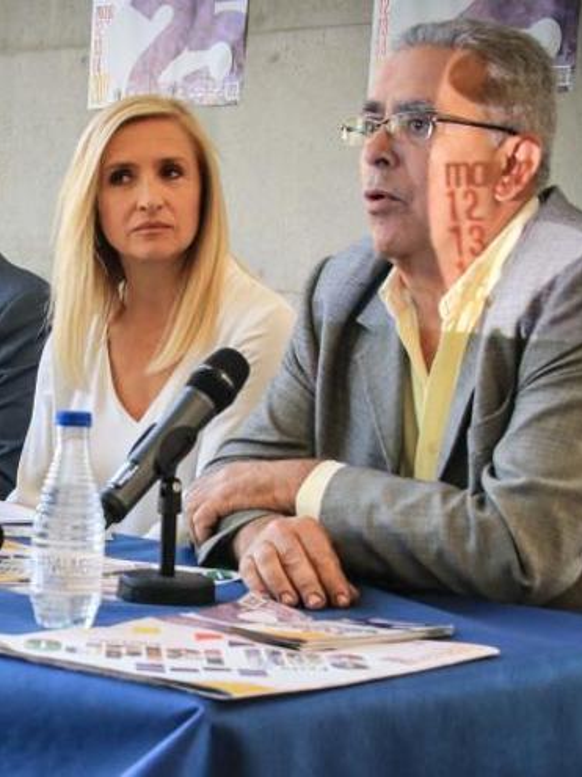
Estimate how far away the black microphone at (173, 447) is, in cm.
145.9
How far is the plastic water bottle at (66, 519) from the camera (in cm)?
141.3
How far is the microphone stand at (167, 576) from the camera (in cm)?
149.8
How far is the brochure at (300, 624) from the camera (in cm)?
136.4
